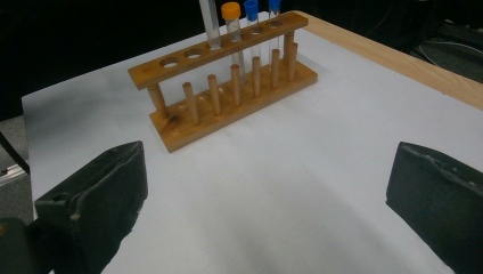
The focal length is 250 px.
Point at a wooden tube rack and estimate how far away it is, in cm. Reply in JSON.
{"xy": [190, 119], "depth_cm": 31.7}
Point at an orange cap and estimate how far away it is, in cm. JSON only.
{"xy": [227, 11], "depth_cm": 27.3}
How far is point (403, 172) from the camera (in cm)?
8.0
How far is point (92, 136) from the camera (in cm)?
33.0
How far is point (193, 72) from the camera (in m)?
0.415
